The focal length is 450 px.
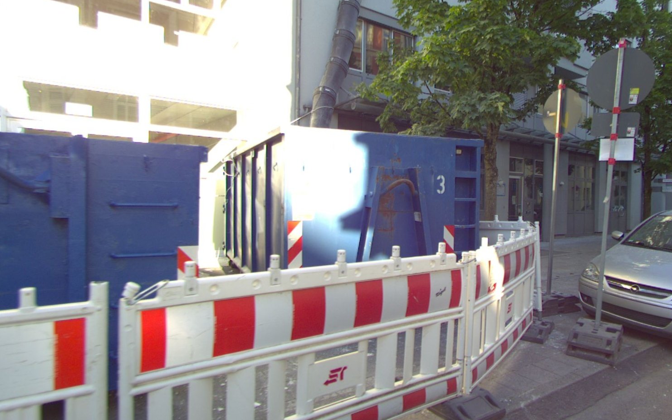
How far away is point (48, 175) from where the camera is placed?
2678mm

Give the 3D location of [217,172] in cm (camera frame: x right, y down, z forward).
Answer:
(-271, -82, 1053)

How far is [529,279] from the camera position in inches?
307

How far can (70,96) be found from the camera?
10440 millimetres

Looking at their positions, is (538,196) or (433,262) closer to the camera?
(433,262)

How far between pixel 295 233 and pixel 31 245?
7.18 feet

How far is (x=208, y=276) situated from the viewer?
799 centimetres

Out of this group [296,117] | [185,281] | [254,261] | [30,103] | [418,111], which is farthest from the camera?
[30,103]

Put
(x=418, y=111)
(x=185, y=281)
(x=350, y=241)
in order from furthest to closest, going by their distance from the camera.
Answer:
(x=418, y=111)
(x=185, y=281)
(x=350, y=241)

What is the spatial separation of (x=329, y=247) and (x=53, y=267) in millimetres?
2421

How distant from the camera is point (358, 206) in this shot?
15.4 ft

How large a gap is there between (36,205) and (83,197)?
242 millimetres

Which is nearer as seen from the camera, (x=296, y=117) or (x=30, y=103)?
(x=296, y=117)

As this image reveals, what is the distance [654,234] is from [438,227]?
3.04m

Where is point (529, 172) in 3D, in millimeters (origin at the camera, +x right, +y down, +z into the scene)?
(8249, -1536, 18674)

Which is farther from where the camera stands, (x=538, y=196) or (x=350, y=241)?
(x=538, y=196)

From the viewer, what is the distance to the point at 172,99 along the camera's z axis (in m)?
9.97

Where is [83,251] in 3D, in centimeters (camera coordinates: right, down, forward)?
(-151, 24, 280)

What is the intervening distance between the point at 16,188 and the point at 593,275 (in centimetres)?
554

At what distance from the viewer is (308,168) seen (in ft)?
14.8

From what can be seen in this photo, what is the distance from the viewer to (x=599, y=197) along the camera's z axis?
19216mm

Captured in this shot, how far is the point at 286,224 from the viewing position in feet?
14.6

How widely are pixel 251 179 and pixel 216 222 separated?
180 inches
